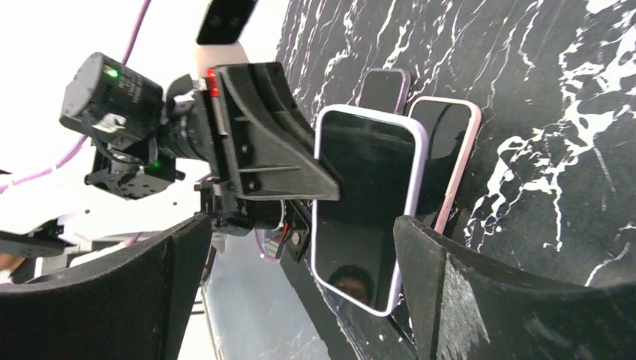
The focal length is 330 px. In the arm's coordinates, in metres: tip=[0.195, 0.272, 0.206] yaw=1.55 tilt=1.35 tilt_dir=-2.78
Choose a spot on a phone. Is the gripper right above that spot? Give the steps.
Phone: pixel (374, 157)
Going straight down, the gripper lands at: (517, 238)
Error right in the picture ≈ -0.015 m
Error up in the picture ≈ 0.047 m
Picture right, in the arm's axes = (cos(yaw), sin(yaw)) = (cos(1.55), sin(1.55)) = (0.021, 1.000)
Picture up, in the arm's axes = (-sin(yaw), cos(yaw)) = (-1.000, 0.021)
Move = error right × picture right + error up × picture up = -0.015 × (0.021, 1.000) + 0.047 × (-1.000, 0.021) = (-0.047, -0.014) m
New position = tip + move = (0.195, 0.272) + (-0.047, -0.014) = (0.148, 0.258) m
Length of the move = √((-0.047)² + (-0.014)²) = 0.049 m
Lined up (within 0.02 m)? 0.049 ≥ 0.02, so no
